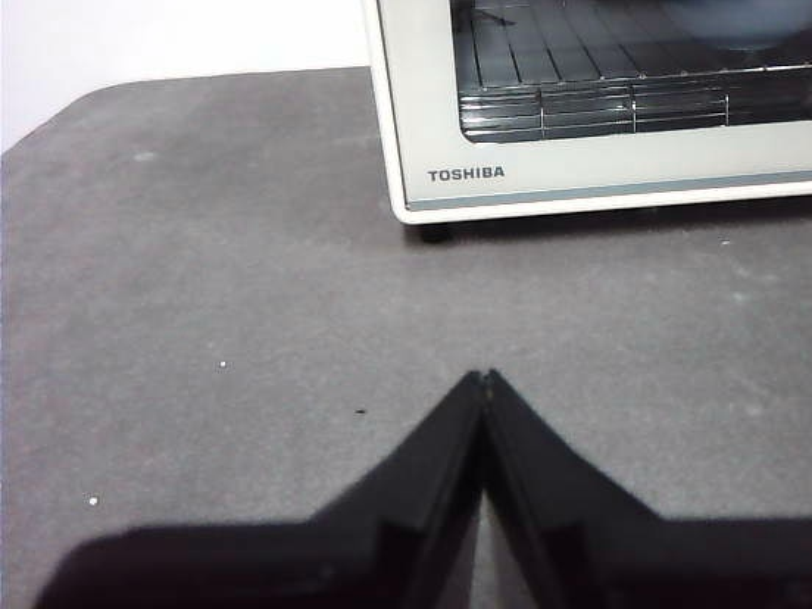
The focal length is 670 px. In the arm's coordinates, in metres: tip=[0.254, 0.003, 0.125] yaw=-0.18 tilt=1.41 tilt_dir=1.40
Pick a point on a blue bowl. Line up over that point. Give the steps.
Blue bowl: pixel (750, 6)
Spot straight below the gripper: below the image
Error right in the image ≈ 0.132 m
Error up in the image ≈ 0.242 m
Image right, in the arm's axes = (cos(yaw), sin(yaw)) = (cos(-0.18), sin(-0.18)) = (0.984, -0.179)
Image up, in the arm's axes = (-sin(yaw), cos(yaw)) = (0.179, 0.984)
Move = error right × image right + error up × image up = 0.132 × (0.984, -0.179) + 0.242 × (0.179, 0.984) = (0.173, 0.214) m
Goal = tip + move = (0.254, 0.003) + (0.173, 0.214) = (0.427, 0.217) m
Distance to move = √(0.173² + 0.214²) = 0.275 m
Lined up already (within 0.02 m)? 0.275 ≥ 0.02, so no
